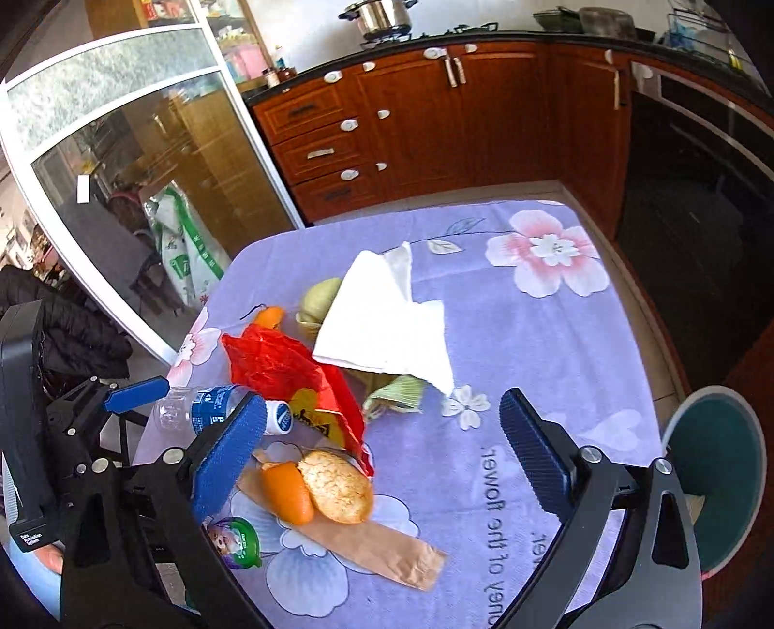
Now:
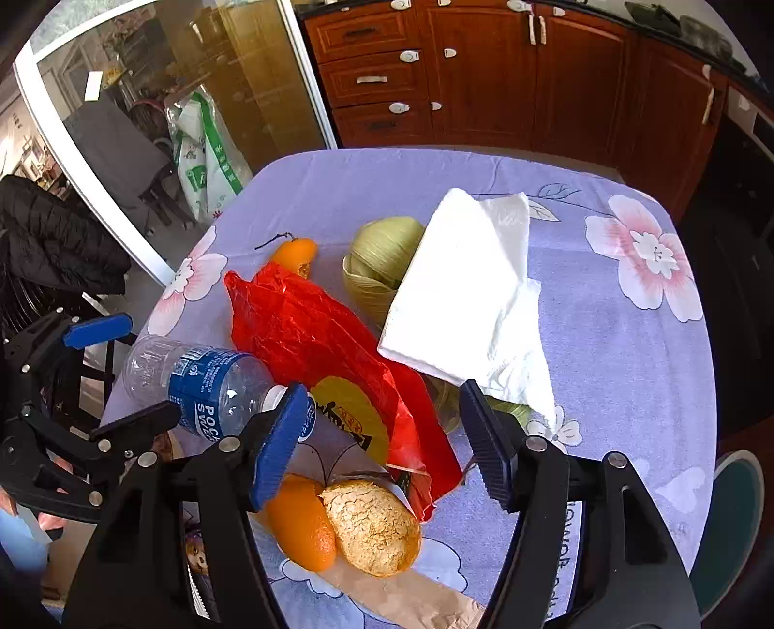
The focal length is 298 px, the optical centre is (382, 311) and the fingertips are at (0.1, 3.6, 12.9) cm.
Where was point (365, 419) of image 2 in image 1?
[322, 413]
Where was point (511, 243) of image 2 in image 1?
[400, 278]
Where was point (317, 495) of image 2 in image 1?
[296, 468]
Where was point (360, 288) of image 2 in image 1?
[308, 330]
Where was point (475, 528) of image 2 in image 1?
[416, 482]
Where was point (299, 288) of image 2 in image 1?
[270, 336]
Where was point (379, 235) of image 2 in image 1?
[315, 294]
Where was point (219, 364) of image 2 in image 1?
[224, 391]
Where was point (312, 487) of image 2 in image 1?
[293, 464]
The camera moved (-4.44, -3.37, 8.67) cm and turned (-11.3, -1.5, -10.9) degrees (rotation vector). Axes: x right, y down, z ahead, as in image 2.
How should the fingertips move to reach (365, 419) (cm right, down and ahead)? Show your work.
In image 1: (322, 413)
Lens distortion: small
Without the rotation = (322, 413) rotated by (11.3, 1.5, 10.9) degrees = (320, 339)
Disparity in y = 339 − 419 = -80 px
Pixels from centre = 339 − 311 = 28 px
Depth = (focal length × move down − pixels from centre × move ahead) ÷ disparity = (298 × (-3.37) − 28 × 8.67) ÷ (-80) = (-1004.26 − 242.76) ÷ (-80) = -1247.02 ÷ (-80) = 15.6 cm
Right of the camera ≈ -1.0 cm
Down from the camera ≈ 5.9 cm
From the fingertips = (right, down, depth) − fingertips = (-1.0, 5.9, 15.6) − (0.1, 3.6, 12.9) = (-1.1, 2.3, 2.7) cm
If I closed now, would that point be between the fingertips? no
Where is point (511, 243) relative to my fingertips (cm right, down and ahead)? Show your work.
In image 1: (400, 278)
Lens distortion: too large to triangulate
Depth by eye ≈ 15.4 cm
Right of the camera ≈ 7.2 cm
Down from the camera ≈ -3.8 cm
From the fingertips = (right, down, depth) − fingertips = (7.2, -3.8, 15.4) − (0.1, 3.6, 12.9) = (7.1, -7.4, 2.5) cm
If I closed now, would that point be between the fingertips? no
